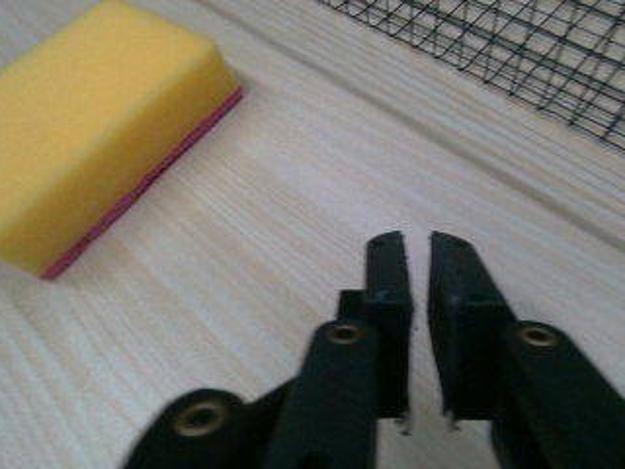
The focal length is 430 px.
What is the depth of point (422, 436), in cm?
12.1
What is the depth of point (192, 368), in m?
0.137
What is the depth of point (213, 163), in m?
0.175
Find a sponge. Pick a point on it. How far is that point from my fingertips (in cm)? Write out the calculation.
Where the fingertips would meet: at (405, 266), depth ~ 11.2 cm
Sponge: at (86, 126), depth ~ 14.9 cm
Forward = object depth - fingertip depth = 14.9 - 11.2 = 3.7 cm
Right of the fingertips ~ -10.9 cm
Down from the fingertips ~ -4.7 cm
Total distance = sqrt(forward**2 + right**2 + down**2) = sqrt(3.7**2 + (-10.9)**2 + (-4.7)**2) = 12.4 cm
